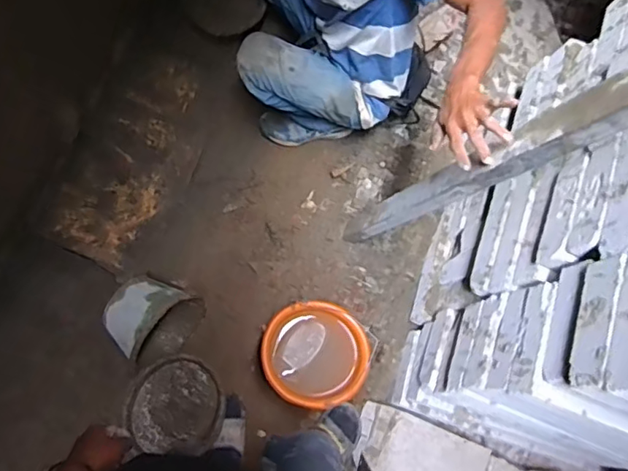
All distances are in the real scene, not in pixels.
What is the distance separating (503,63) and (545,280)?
0.977 metres

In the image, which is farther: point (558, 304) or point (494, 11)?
point (494, 11)

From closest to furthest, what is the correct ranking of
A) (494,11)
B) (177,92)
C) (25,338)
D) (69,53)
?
(494,11) → (69,53) → (25,338) → (177,92)

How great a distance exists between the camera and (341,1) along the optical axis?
1.254m

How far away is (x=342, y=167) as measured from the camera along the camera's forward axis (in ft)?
5.308

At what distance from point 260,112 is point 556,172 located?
872mm

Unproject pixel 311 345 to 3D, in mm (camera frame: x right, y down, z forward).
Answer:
(-14, 274, 1330)

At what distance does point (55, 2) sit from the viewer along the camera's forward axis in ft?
3.622

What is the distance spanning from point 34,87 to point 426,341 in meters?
1.160

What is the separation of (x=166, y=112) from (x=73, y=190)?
0.381 meters

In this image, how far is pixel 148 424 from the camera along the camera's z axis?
1240 millimetres

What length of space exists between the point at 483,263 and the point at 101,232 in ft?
3.324

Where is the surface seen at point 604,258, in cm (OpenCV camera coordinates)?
(43.4, 3.4, 88.1)

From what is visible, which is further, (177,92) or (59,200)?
(177,92)

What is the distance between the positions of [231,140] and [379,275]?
23.86 inches

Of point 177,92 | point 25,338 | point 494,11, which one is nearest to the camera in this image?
point 494,11

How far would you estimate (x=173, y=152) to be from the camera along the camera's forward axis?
1.555 meters

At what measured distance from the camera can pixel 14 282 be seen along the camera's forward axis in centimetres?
136.9

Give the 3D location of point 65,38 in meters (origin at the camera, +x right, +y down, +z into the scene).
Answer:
(-0.610, -0.484, 1.194)

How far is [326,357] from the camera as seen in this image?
1.326 m

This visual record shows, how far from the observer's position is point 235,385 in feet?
4.652

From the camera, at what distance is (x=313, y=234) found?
157.9cm
